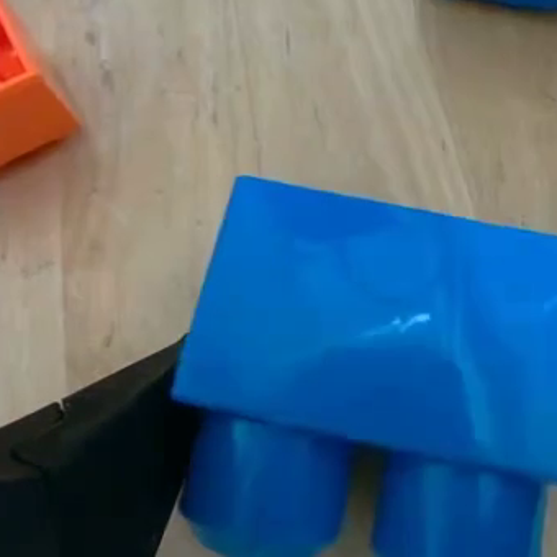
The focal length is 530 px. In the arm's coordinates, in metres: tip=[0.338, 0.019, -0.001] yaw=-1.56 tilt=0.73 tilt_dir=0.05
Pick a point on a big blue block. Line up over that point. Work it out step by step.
Big blue block: pixel (397, 353)
Spot straight below the gripper: (401, 357)
Offset right in the image ≈ -0.002 m
Offset up in the image ≈ -0.005 m
Image right, in the arm's axes = (cos(yaw), sin(yaw)) = (cos(-1.56), sin(-1.56)) = (0.011, -1.000)
Image up, in the arm's axes = (-sin(yaw), cos(yaw)) = (1.000, 0.011)
Move = offset right * image right + offset up * image up = -0.002 * (0.011, -1.000) + (-0.005) * (1.000, 0.011) = (-0.005, 0.002) m
New position = tip + move = (0.338, 0.019) + (-0.005, 0.002) = (0.333, 0.021) m
Distance to move = sqrt((-0.005)^2 + 0.002^2) = 0.005 m
Already lined up (within 0.02 m)? 0.005 < 0.02, so yes
